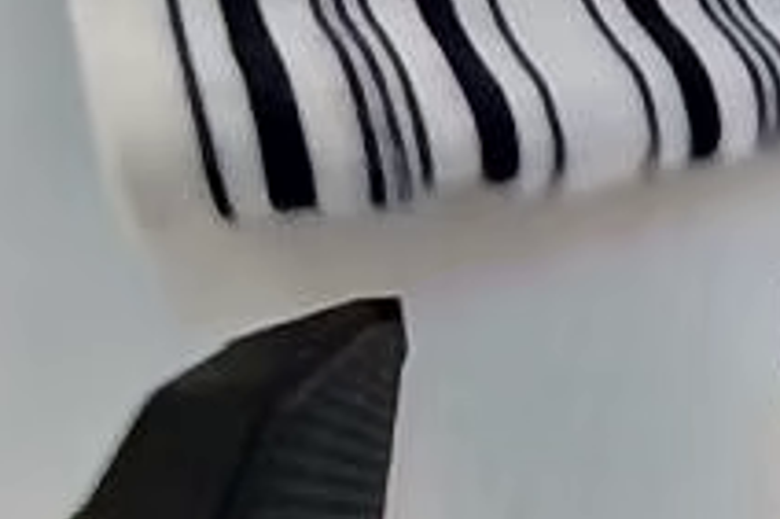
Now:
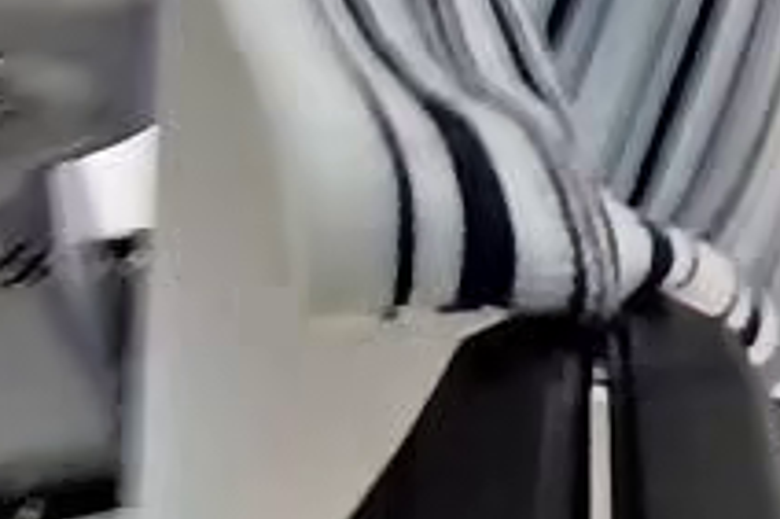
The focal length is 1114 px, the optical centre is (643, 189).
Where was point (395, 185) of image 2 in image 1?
moved
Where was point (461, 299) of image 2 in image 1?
on the gripper
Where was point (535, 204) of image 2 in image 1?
moved
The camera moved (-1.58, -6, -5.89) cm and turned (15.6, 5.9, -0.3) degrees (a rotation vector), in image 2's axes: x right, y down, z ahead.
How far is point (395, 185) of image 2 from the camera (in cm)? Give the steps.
Match in image 1: it moved, so can't triangulate
Depth ≈ 8.5 cm
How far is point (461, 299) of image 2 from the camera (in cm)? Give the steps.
Match in image 1: it moves with the camera, so can't triangulate
Depth ≈ 8.6 cm
